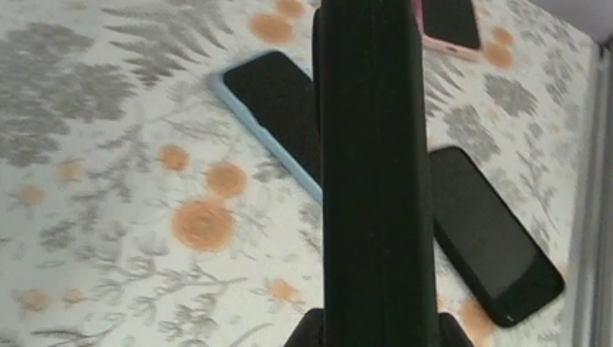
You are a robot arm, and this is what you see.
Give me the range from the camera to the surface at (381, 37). 74 millimetres
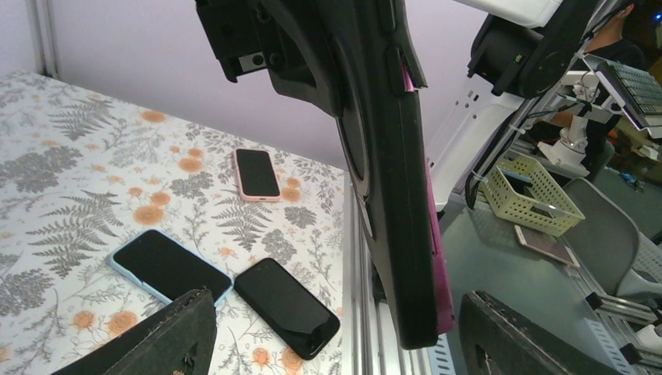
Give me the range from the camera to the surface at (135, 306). 404 millimetres
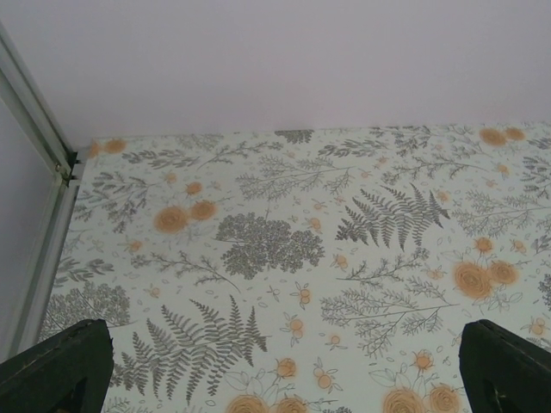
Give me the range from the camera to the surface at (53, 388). 74 millimetres
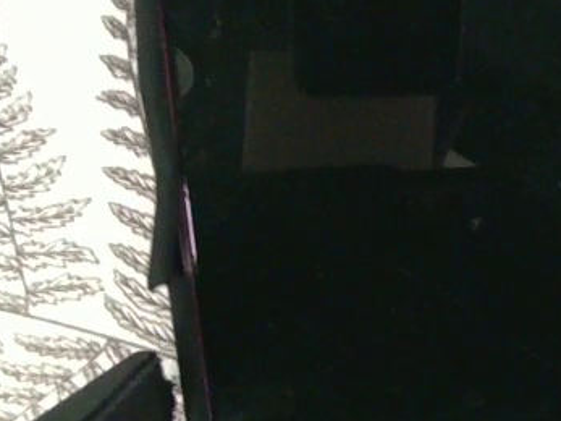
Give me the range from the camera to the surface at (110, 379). 87 millimetres
